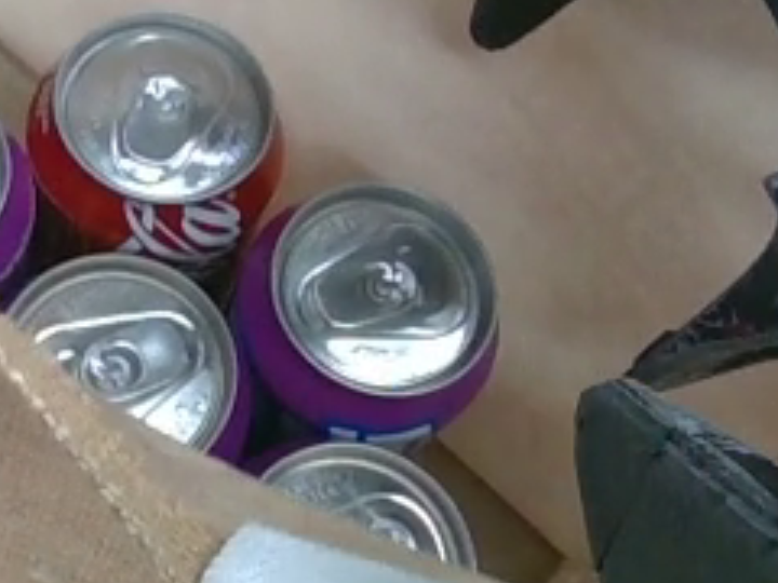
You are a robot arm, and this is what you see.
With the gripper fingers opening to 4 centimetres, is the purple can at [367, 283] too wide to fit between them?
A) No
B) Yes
B) Yes
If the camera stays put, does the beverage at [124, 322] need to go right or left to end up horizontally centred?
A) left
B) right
B) right
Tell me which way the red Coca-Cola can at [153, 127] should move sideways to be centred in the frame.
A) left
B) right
B) right
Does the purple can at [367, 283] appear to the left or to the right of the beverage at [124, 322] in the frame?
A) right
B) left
A) right
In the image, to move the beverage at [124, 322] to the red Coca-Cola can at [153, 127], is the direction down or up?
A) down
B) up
B) up
